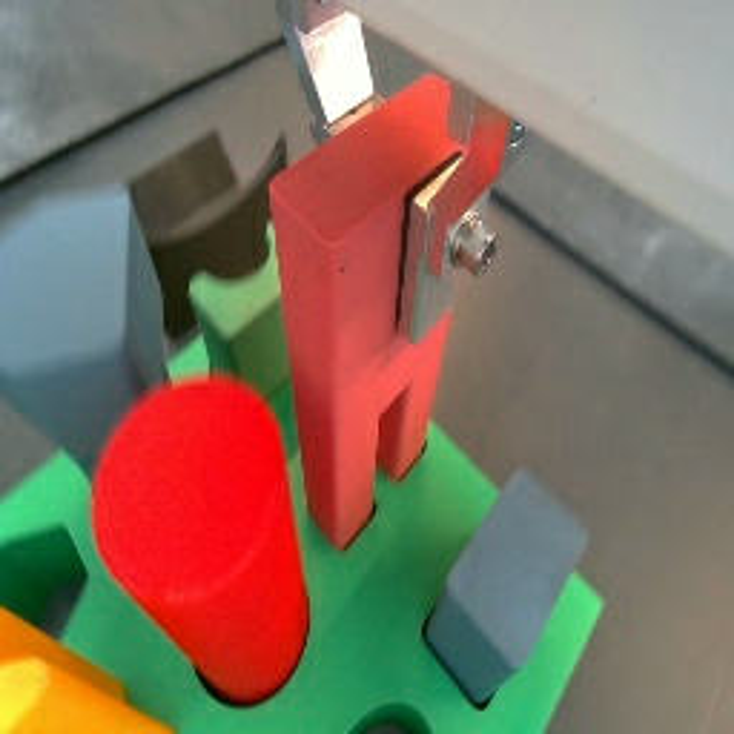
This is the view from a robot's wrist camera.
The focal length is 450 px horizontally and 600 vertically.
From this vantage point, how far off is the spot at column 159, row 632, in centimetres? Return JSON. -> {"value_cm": 19.4}
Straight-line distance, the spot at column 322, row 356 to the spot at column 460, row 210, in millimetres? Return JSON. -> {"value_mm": 50}
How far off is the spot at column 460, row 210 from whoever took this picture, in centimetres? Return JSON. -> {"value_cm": 12.1}
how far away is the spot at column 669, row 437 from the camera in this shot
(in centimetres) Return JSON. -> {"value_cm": 30.4}
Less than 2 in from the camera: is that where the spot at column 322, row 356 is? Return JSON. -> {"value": false}
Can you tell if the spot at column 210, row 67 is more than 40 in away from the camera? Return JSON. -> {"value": false}
